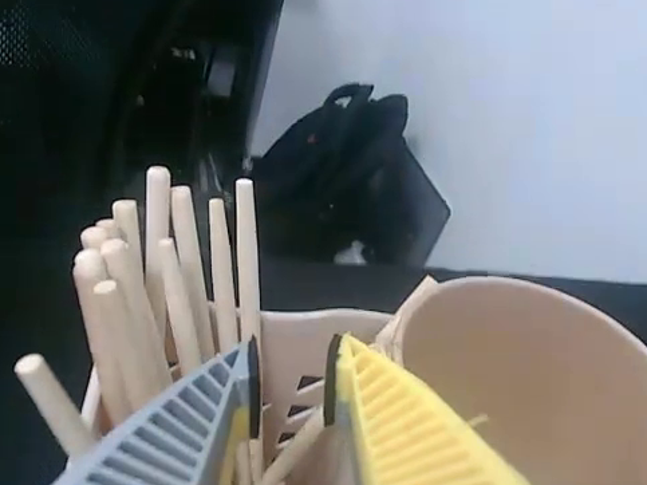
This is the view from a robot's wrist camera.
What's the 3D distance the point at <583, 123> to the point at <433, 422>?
About 26.8 inches
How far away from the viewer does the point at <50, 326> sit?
About 13.5 inches
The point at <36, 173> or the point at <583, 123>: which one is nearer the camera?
The point at <36, 173>
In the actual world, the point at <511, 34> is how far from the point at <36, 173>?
About 23.0 inches
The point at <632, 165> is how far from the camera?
About 25.9 inches
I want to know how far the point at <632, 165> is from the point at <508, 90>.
About 7.8 inches
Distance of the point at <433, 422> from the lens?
About 4.0 inches
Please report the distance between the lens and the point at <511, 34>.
About 30.6 inches
